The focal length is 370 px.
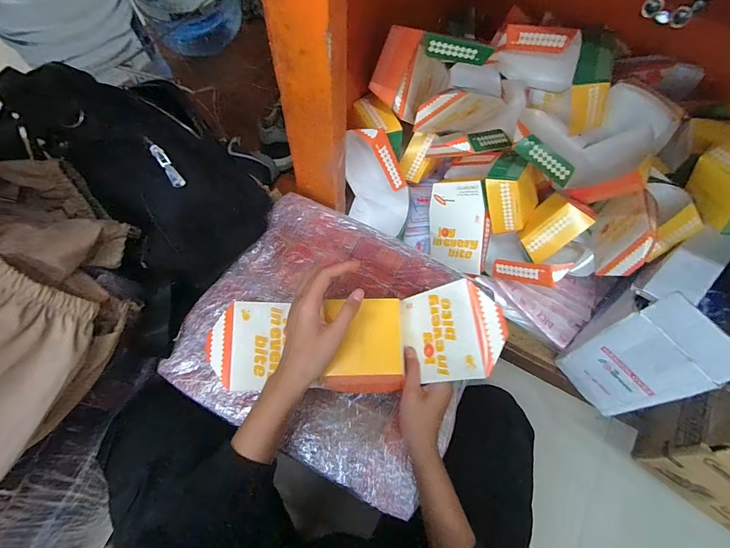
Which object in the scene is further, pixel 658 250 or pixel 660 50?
pixel 660 50

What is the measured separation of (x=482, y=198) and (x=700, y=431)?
45.6cm

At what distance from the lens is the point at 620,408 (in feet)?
1.992

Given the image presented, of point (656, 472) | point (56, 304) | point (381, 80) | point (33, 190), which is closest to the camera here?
point (56, 304)

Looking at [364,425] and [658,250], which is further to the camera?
[658,250]

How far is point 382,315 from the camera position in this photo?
438 millimetres

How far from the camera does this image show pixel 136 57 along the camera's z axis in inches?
32.43

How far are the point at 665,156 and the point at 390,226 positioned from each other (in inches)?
20.75

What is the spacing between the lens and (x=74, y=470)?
458 millimetres

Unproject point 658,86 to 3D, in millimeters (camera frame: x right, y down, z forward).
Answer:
(584, -374, 741)

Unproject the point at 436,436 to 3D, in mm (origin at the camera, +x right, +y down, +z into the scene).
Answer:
(81, 185, 424)

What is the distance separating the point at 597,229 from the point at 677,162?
0.736 ft

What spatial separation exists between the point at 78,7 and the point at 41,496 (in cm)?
91.0

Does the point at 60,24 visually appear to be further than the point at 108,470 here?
Yes

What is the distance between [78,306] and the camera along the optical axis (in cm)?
35.1

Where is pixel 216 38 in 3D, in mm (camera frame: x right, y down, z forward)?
(-413, -657, 1037)

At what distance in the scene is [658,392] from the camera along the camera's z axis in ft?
1.764

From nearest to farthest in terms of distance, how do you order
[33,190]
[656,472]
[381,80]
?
[33,190] < [381,80] < [656,472]

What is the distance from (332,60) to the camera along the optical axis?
1.243 feet

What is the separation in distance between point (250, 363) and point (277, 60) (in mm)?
351

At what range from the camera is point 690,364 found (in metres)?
0.488

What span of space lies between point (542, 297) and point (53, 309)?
0.731 m

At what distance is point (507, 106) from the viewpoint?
2.142ft
